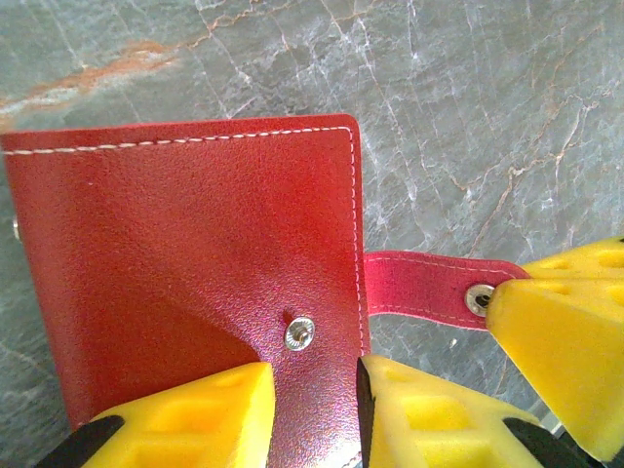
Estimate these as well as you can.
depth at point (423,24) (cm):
12.8
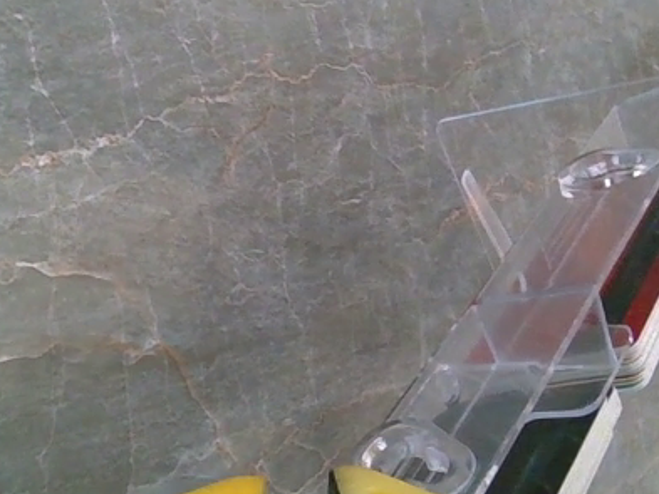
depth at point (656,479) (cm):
40.9
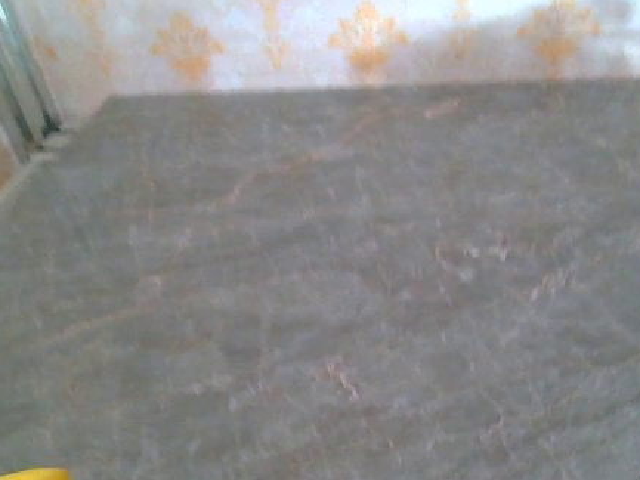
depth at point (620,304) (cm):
25.1
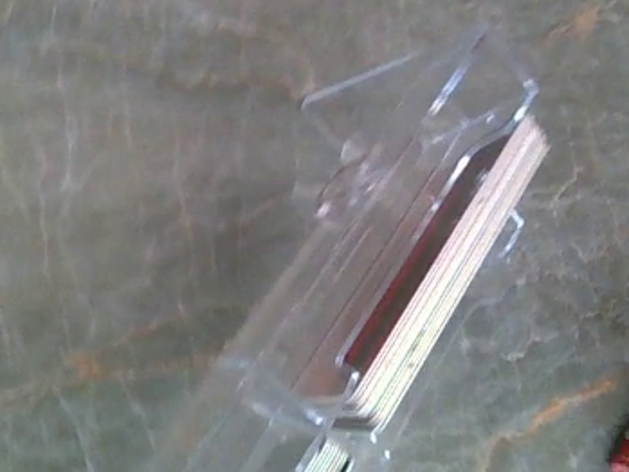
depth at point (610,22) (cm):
34.4
